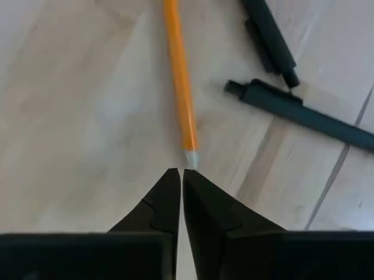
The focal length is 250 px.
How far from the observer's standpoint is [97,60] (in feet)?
0.406

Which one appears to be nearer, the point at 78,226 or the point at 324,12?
the point at 78,226

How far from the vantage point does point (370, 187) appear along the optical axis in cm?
15.2

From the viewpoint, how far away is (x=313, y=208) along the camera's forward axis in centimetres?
14.6

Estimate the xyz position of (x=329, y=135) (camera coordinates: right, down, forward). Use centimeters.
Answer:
(7.6, -0.2, 14.4)

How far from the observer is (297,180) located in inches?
5.68

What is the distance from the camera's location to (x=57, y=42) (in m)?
0.120

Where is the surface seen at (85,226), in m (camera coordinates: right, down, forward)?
(-0.052, 0.044, 0.124)

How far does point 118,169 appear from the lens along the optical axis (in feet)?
0.416

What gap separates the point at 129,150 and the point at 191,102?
1.60 inches

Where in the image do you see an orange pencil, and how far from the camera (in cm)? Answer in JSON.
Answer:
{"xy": [179, 86], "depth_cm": 12.9}

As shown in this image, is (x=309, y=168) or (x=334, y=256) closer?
(x=334, y=256)

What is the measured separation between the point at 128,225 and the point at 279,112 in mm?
104

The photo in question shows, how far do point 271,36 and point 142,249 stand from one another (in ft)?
0.421

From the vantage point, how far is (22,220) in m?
0.119

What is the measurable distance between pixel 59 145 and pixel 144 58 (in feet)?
0.202

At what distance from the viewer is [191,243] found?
0.090 metres

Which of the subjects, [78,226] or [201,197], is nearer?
[201,197]
